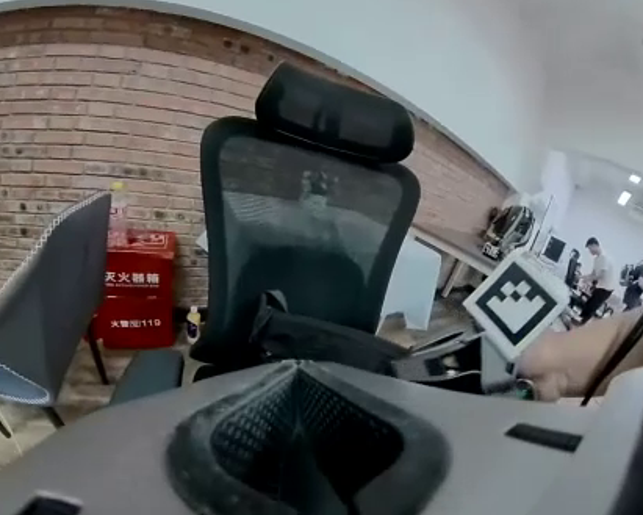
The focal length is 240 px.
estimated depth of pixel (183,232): 942 millimeters.
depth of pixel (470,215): 2133 millimeters.
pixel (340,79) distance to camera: 961 millimeters.
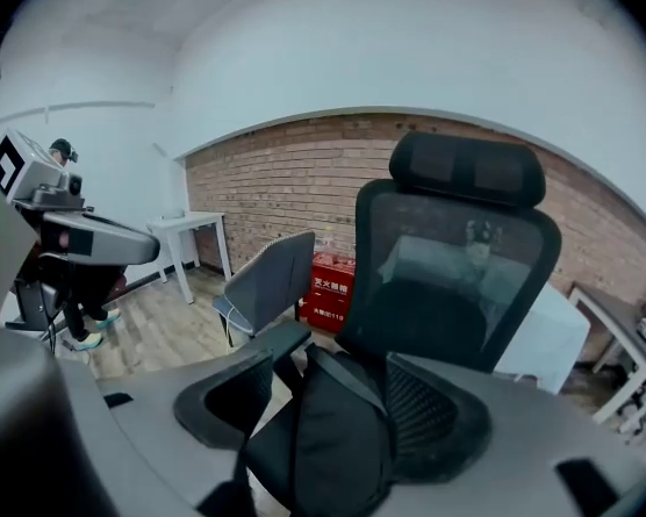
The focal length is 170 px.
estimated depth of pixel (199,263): 2120 millimeters.
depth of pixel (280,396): 745 millimeters.
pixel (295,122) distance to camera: 1005 millimeters.
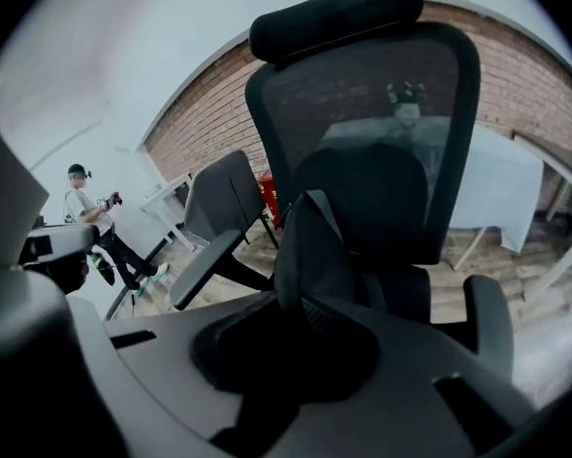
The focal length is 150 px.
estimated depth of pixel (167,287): 1287 millimeters.
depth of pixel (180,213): 2105 millimeters.
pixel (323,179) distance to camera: 327 millimeters.
